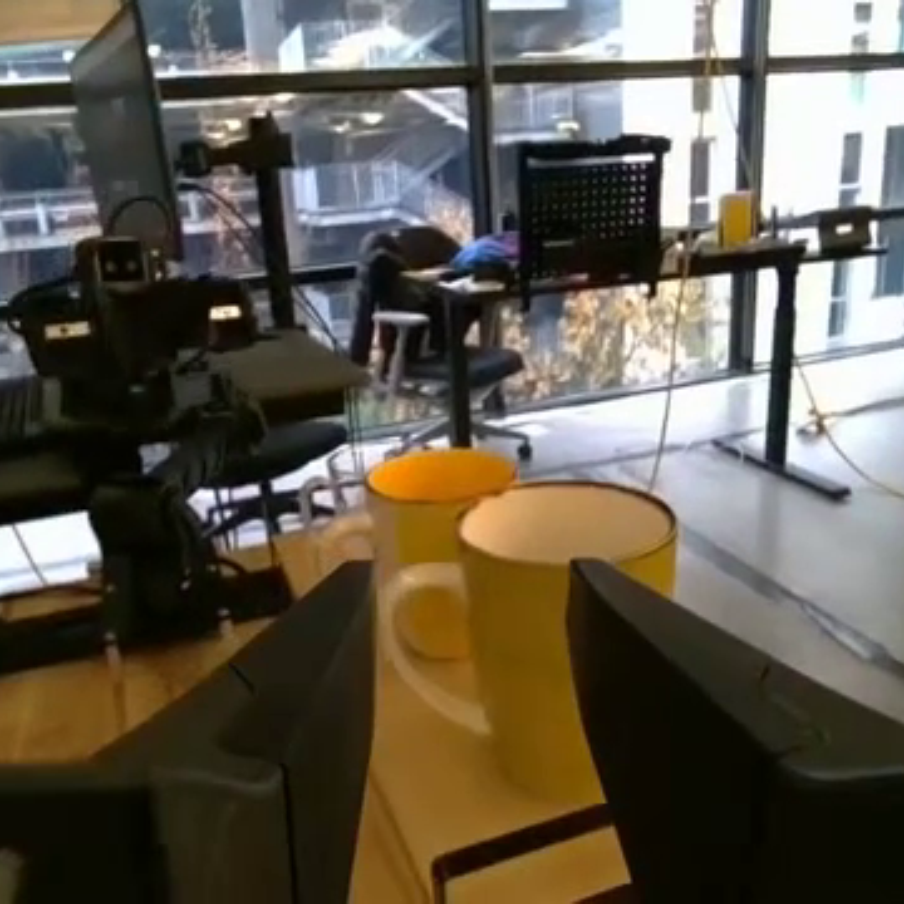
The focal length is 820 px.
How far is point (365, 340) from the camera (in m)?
3.75
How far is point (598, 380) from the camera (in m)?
4.52
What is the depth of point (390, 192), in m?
4.13
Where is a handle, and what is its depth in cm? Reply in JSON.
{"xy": [435, 576], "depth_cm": 34.3}
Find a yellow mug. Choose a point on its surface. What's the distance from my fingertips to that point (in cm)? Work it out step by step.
Where the fingertips would meet: pixel (482, 592), depth ≈ 10.9 cm
Yellow mug: pixel (543, 526), depth ≈ 35.8 cm
Ahead = object depth − fingertip depth = 35.8 − 10.9 = 24.9 cm
Right of the fingertips ≈ 5.1 cm
Down from the fingertips ≈ 1.3 cm
Distance = √(ahead² + right² + down²) = √(24.9² + 5.1² + 1.3²) = 25.5 cm
